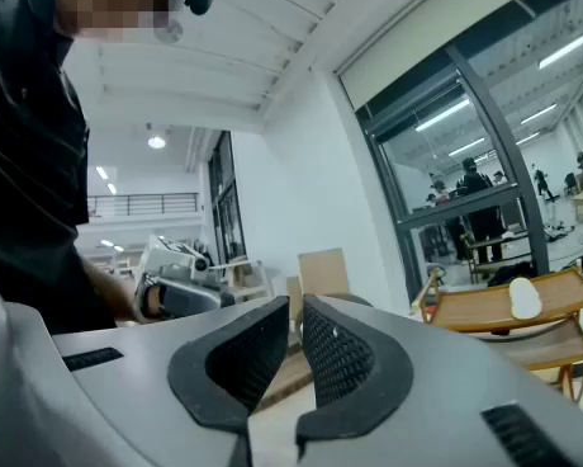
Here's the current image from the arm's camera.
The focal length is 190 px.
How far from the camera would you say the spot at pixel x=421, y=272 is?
roughly 1.43m
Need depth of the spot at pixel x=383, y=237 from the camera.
roughly 1.24m
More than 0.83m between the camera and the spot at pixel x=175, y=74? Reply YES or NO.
YES
